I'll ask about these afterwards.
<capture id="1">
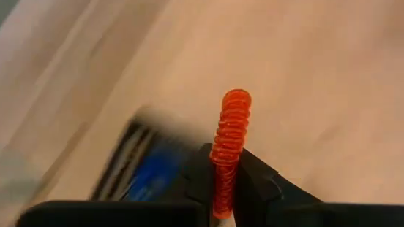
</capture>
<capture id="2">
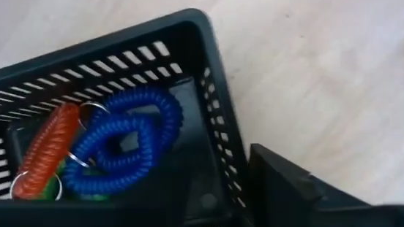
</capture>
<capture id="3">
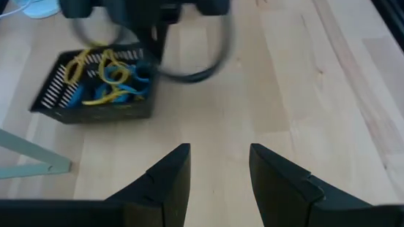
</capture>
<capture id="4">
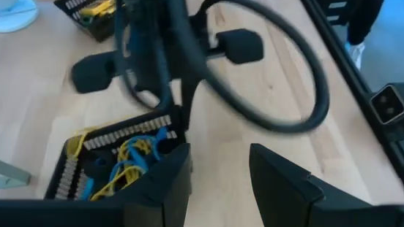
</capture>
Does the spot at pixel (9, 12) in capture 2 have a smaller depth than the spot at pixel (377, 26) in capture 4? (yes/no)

yes

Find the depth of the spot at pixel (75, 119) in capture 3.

324 mm

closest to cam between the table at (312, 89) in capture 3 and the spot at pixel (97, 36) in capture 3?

the table at (312, 89) in capture 3

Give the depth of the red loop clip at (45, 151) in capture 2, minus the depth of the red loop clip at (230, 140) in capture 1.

36 mm

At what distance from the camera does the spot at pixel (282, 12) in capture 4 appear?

489 mm

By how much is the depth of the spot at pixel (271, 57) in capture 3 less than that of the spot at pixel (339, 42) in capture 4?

60 mm

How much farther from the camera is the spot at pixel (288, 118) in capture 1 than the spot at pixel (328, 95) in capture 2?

132 mm

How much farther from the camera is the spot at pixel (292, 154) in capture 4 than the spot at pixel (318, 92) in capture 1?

57 mm

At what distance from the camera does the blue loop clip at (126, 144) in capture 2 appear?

141 mm

